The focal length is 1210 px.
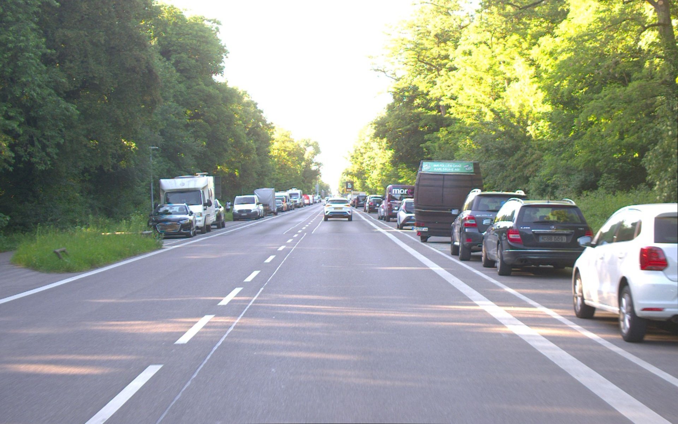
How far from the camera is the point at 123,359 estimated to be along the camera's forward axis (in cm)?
1129

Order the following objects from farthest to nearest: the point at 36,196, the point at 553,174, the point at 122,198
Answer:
the point at 122,198, the point at 553,174, the point at 36,196

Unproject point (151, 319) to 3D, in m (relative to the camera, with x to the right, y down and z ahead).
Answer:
(-2.31, 1.39, 15.08)

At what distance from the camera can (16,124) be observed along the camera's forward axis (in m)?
42.7

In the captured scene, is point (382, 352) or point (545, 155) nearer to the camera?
point (382, 352)

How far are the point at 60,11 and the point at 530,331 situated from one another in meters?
38.1

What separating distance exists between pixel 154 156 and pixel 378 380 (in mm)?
64658

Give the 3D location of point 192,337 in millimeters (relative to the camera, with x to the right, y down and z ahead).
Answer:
(-1539, 1366, 12873)

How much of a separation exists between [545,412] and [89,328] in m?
7.10

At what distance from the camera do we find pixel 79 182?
5849cm

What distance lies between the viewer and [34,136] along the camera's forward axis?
147 feet

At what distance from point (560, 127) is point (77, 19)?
22.6 m

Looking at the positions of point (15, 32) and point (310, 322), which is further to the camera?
point (15, 32)

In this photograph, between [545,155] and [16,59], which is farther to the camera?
[545,155]

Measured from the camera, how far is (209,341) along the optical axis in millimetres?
12560

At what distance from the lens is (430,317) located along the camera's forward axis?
1516 centimetres

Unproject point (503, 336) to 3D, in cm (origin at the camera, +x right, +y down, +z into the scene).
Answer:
(183, 140, 1329)

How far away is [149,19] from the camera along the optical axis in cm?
6196

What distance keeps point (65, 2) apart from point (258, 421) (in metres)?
37.5

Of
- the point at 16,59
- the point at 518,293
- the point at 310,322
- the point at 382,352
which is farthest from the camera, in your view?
the point at 16,59

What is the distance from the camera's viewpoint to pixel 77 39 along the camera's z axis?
47862mm

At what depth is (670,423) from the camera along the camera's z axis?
818 centimetres

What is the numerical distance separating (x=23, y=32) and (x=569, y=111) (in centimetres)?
2451
